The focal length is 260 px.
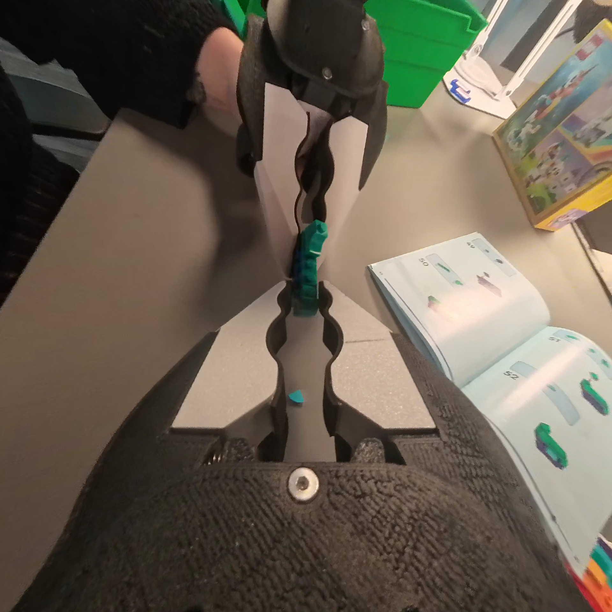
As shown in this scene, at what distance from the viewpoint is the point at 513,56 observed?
121.6 centimetres

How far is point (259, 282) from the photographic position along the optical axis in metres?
0.196

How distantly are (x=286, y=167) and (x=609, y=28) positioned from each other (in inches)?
18.09

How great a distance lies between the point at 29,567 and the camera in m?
0.109

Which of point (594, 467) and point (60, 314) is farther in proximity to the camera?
point (594, 467)

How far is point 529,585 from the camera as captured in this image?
0.127 feet

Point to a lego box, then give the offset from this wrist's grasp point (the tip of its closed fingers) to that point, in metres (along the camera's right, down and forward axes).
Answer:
(563, 132), offset (0.325, -0.205, 0.171)

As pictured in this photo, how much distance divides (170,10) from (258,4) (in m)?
0.073

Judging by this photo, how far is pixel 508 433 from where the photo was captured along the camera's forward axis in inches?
7.04

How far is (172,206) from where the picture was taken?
0.201 m

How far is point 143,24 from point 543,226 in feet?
1.577

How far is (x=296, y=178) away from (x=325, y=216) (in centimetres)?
2.6

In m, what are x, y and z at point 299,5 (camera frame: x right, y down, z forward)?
(-0.004, -0.159, 0.136)

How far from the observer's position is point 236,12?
0.825ft

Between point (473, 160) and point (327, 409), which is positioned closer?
point (327, 409)

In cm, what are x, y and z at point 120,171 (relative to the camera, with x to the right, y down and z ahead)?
(-14.4, -10.4, 19.9)

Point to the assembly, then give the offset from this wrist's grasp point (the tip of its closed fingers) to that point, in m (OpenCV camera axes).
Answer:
[309, 261], offset (0.002, -0.010, -0.015)

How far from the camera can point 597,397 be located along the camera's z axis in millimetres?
214

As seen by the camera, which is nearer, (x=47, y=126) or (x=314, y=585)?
(x=314, y=585)
